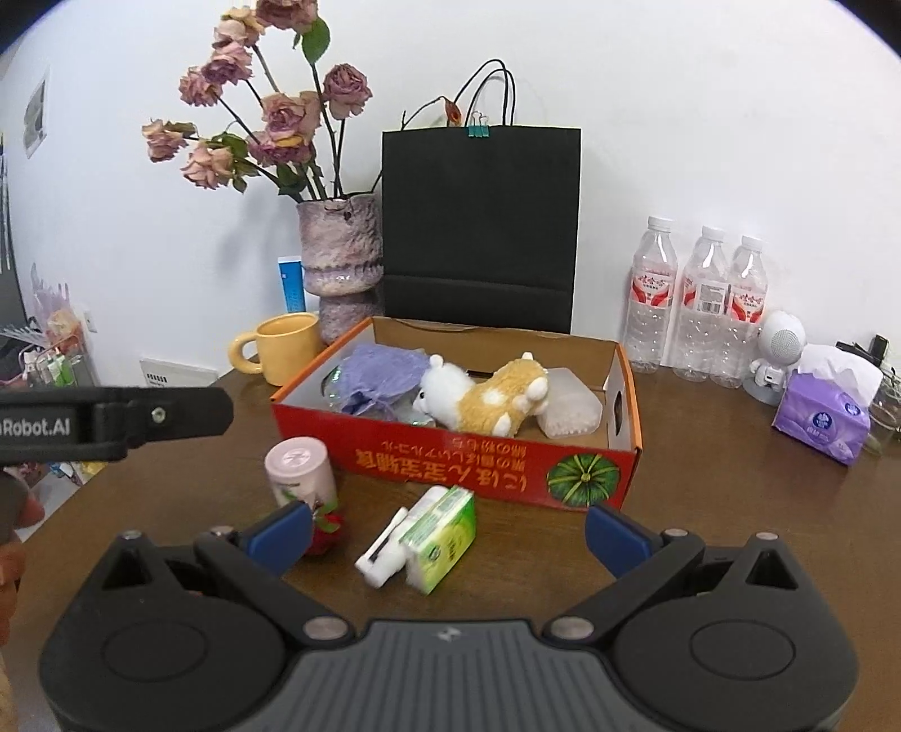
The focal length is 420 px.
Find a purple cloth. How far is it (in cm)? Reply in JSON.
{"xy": [377, 374], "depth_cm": 42.9}
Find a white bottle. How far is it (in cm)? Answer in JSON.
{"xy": [655, 265], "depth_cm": 49.7}
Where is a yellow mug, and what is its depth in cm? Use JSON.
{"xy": [289, 342], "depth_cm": 52.4}
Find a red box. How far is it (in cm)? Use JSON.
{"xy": [489, 466], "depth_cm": 33.9}
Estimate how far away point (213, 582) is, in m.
0.072
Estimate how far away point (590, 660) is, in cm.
4.8
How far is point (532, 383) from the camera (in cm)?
39.0
